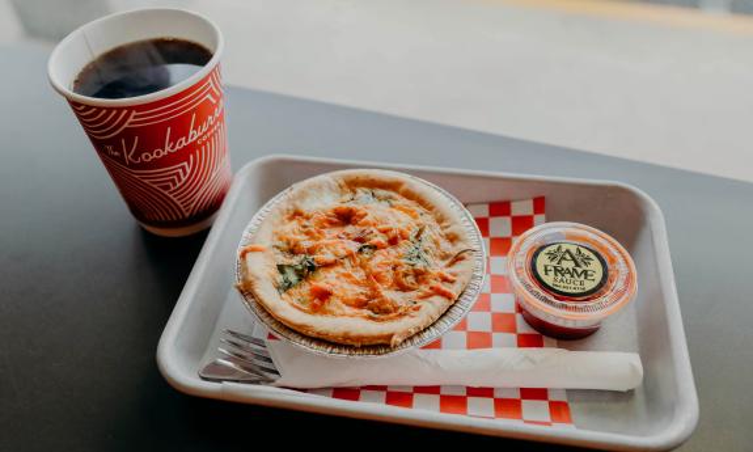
<question>How far away does the aluminum pie tin @ (369, 350) sit from the point where this was shot? Tell me briefly.</question>
<answer>Looks like 0.446 metres.</answer>
<question>Find which of the red paper coffee cup @ (155, 125) and point (18, 108) lies farther from the camera. Answer in a sentence.</question>
<answer>Point (18, 108) is the farther one.</answer>
<question>Distance of the savory pie @ (358, 258) from camera < 0.4 metres? True or false?</question>
<answer>False</answer>
<question>Now determine: point (614, 168) or point (342, 328), which is farther from the camera? Answer in a sentence.</question>
<answer>It would be point (614, 168).</answer>
